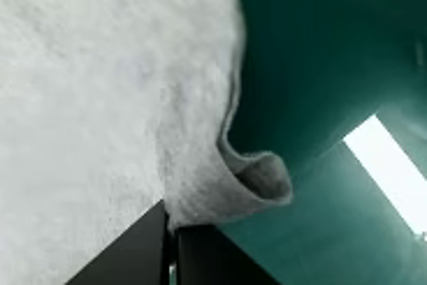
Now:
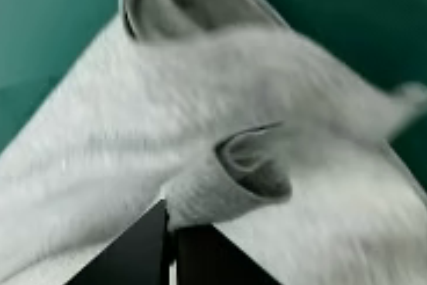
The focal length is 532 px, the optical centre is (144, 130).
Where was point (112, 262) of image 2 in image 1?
on the gripper
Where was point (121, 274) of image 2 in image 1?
on the gripper
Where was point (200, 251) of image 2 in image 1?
on the gripper
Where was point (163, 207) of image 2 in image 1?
on the gripper
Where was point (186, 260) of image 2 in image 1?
on the gripper
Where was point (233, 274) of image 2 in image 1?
on the gripper
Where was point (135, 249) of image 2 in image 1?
on the gripper
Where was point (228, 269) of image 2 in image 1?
on the gripper
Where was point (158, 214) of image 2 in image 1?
on the gripper
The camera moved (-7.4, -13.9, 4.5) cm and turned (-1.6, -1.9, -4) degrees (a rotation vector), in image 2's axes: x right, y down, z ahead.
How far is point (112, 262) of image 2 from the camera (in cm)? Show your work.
Match in image 1: it moves with the camera, so can't triangulate
Depth by eye ≈ 11.9 cm
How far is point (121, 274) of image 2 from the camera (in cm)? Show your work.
Match in image 1: it moves with the camera, so can't triangulate
Depth by eye ≈ 11.3 cm
